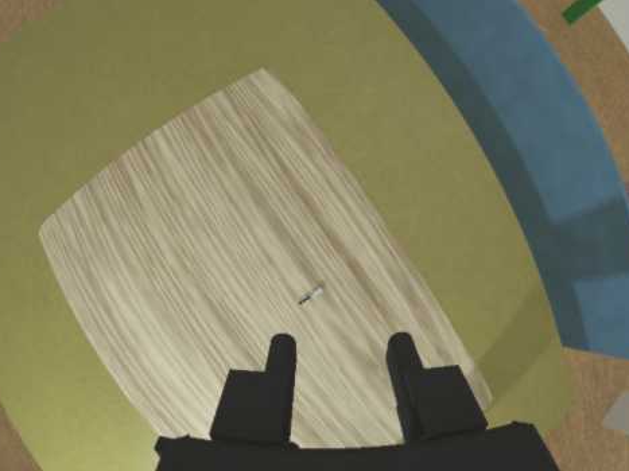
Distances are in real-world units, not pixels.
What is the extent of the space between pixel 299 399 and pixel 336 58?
1.572 ft

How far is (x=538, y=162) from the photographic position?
1.615 ft

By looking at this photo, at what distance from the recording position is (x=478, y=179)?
424 mm

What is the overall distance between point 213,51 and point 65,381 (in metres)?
0.532

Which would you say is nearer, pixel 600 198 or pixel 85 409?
pixel 85 409

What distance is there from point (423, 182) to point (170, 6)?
1.680 feet

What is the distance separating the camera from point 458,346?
39.2cm

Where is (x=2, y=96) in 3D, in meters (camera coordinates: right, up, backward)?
(-0.596, 0.263, -0.333)

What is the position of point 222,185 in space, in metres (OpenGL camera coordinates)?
(-0.114, 0.063, -0.373)

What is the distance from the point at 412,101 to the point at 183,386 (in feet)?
1.676

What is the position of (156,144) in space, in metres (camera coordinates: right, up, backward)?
(-0.211, 0.121, -0.367)

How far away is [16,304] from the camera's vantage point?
31.2 cm

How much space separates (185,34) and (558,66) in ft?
1.982

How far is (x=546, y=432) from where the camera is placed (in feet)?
1.314

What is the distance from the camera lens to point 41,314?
0.319m

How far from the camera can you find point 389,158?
407 mm

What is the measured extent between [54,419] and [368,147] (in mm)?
631

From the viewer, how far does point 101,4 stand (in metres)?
0.375

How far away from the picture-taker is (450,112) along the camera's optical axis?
431 mm
